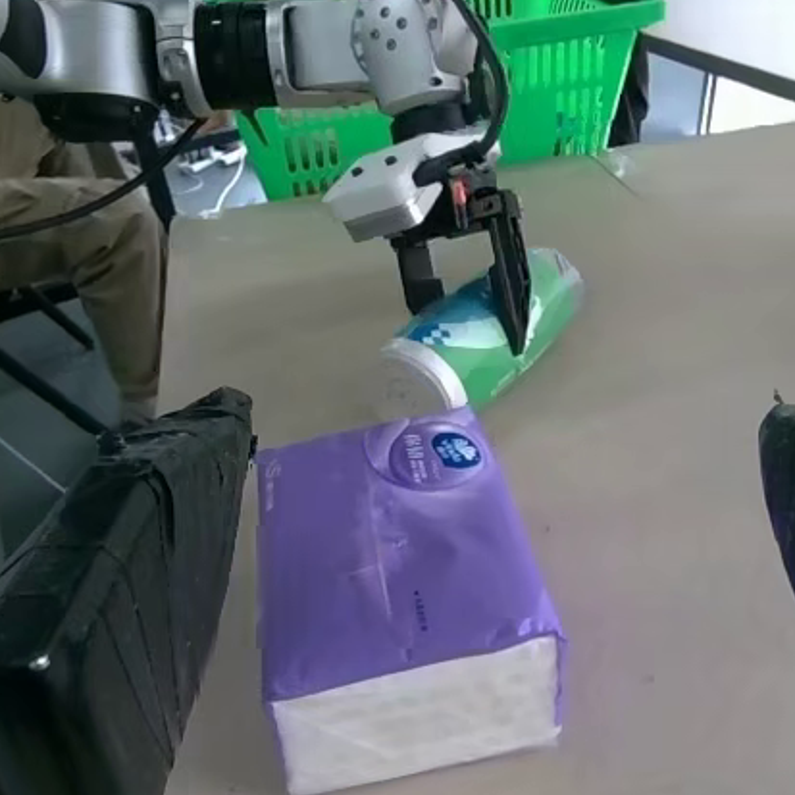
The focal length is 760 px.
Query: Determine the physical width of the purple tissue pack. [cm] Tell me briefly.
Result: Around 8.6 cm, I'd say.
Query: I'd like to know the distance between the green basket @ (539,0) and the purple tissue pack @ (410,636). [cm] Tell me briefly.
Result: Estimated: 75.1 cm.
Query: From the camera's point of view, which is nearer: the green basket or the purple tissue pack? Answer in a sentence.
Result: The purple tissue pack is in front.
